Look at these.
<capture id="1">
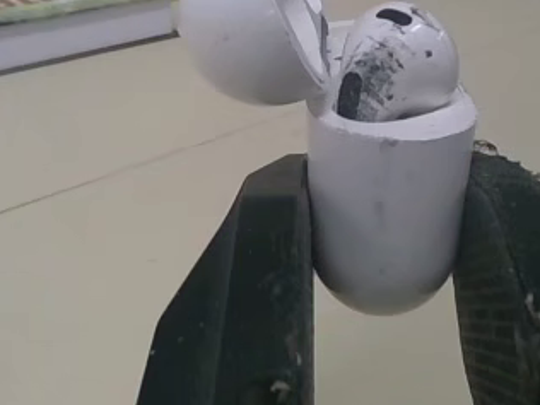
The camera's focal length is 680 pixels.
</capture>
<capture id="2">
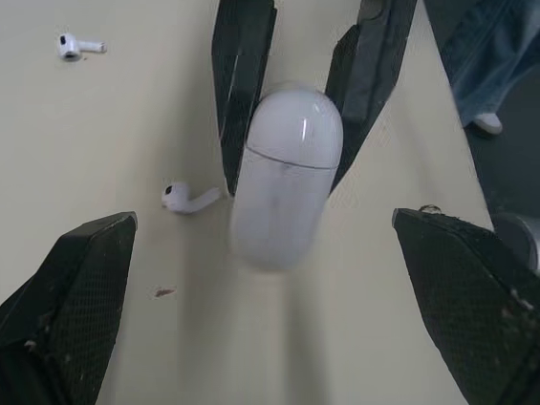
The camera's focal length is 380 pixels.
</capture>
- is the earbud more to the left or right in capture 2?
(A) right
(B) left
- (B)
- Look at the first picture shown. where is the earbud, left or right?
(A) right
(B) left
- (A)
